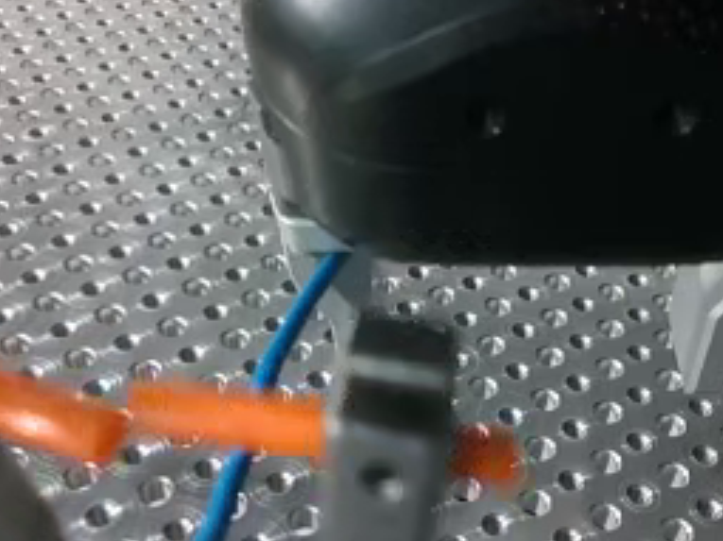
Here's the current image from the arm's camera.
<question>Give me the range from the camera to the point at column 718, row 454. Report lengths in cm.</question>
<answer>25.0 cm</answer>
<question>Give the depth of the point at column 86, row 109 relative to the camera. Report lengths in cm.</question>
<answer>38.1 cm</answer>
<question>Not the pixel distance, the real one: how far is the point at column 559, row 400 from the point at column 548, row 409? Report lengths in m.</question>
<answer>0.005 m</answer>
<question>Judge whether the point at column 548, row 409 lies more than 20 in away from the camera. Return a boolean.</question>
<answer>False</answer>
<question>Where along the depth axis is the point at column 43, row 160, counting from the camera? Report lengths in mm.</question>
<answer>351 mm</answer>
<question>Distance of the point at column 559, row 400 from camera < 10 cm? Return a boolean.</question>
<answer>False</answer>
